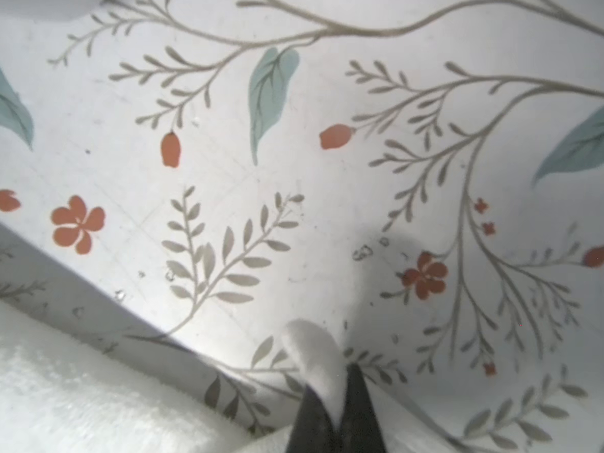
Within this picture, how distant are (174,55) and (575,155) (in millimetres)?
122

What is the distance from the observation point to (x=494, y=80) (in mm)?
91

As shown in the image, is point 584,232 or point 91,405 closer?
point 584,232

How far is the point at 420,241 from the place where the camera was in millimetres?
101

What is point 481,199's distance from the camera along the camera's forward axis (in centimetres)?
9.7

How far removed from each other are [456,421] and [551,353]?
1.36 inches

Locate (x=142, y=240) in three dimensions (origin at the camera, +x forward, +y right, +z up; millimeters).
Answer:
(113, -48, -3)

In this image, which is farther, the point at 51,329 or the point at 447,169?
the point at 51,329

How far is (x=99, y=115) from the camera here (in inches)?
4.30

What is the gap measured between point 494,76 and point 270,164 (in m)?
0.07

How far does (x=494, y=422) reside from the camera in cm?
10.6

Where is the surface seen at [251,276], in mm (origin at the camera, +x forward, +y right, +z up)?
(110, -15, -14)

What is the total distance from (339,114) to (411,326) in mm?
64

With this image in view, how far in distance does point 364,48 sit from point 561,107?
0.197 feet

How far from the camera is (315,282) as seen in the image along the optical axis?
10.7 centimetres

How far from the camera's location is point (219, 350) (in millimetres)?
114

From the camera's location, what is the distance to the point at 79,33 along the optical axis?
106 mm

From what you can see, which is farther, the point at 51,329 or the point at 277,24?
the point at 51,329

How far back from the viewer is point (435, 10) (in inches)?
3.58

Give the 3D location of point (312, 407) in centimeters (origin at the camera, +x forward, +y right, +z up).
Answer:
(8.0, 0.3, -3.7)

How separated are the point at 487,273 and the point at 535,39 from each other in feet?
0.22
